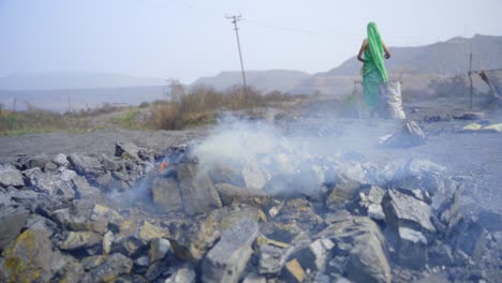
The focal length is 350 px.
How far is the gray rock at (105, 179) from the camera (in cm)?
591.4
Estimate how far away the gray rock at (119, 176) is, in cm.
589.6
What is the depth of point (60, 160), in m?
6.57
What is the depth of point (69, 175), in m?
5.97
